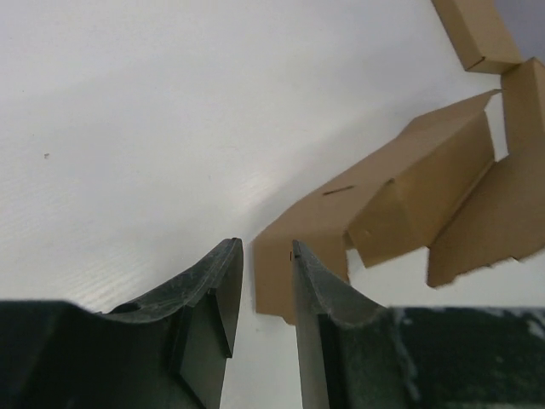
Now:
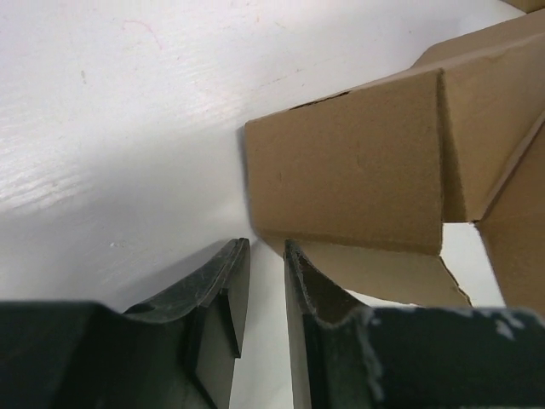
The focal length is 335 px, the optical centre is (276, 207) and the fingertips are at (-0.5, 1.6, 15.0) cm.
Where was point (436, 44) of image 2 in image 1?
[417, 117]
